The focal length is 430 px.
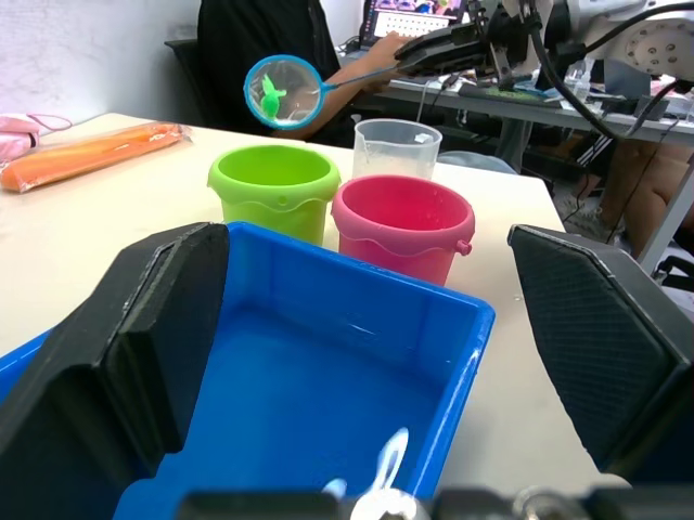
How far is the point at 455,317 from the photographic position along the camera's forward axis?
25.1 centimetres

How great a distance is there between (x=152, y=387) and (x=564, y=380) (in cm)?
7.1

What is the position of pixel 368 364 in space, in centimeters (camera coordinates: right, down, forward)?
(1.4, 7.1, 28.5)

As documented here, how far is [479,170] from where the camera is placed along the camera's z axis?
66.2 cm

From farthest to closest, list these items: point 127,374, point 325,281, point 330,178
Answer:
point 330,178
point 325,281
point 127,374

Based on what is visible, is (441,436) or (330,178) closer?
(441,436)

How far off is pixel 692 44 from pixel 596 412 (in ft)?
1.285

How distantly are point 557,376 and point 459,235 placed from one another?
23.2cm

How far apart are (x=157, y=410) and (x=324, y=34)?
113.8cm

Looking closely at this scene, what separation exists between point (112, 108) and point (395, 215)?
2.210ft

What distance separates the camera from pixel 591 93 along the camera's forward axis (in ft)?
3.819

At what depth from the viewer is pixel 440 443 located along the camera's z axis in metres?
0.176

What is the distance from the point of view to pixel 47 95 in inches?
26.41

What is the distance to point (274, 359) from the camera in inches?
11.18

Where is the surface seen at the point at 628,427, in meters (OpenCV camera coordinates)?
(0.042, 0.025, 0.063)

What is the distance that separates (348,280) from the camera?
0.904 ft

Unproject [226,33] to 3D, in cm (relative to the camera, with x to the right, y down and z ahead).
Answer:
(-25.4, -47.5, 89.2)

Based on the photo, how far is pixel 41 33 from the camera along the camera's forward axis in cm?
64.8

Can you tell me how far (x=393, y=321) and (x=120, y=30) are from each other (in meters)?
0.814

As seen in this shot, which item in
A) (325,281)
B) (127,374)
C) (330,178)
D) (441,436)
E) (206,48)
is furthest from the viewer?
(206,48)

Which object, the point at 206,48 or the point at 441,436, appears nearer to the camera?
the point at 441,436

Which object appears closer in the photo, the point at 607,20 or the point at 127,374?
the point at 127,374

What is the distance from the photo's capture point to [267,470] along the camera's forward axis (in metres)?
0.218
